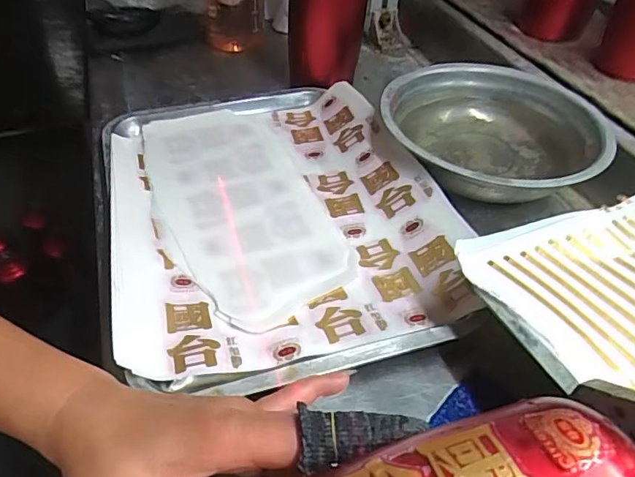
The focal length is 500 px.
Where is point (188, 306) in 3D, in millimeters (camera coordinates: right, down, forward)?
(-94, 49, 357)

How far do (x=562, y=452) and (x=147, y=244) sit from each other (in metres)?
0.315

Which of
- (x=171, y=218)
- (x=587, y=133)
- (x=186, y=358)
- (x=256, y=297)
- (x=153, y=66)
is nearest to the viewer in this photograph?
(x=186, y=358)

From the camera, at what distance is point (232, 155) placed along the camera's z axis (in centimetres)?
49.2

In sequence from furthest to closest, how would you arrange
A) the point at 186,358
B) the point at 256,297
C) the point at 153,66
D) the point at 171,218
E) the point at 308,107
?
the point at 153,66 → the point at 308,107 → the point at 171,218 → the point at 256,297 → the point at 186,358

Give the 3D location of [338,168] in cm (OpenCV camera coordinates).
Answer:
(2.0, -6.7, 48.3)

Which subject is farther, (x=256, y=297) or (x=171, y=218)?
(x=171, y=218)

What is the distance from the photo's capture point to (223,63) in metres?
0.664

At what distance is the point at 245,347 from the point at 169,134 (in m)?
0.275

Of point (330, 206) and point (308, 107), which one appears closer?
point (330, 206)

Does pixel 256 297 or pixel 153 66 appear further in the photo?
pixel 153 66

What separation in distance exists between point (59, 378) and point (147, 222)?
0.609 ft

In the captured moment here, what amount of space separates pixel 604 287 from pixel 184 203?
1.061 feet

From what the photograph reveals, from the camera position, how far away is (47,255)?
1.031 m

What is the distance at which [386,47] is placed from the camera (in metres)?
0.699

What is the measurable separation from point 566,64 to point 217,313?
0.523 m

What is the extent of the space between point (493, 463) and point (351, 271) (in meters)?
0.234

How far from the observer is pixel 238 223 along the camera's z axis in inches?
16.69

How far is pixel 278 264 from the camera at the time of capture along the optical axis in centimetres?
39.5

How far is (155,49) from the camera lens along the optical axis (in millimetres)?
680

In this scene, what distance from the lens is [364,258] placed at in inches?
15.95

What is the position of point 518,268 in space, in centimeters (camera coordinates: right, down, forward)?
(12.8, 1.9, 33.4)

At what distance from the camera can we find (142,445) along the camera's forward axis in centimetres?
20.7
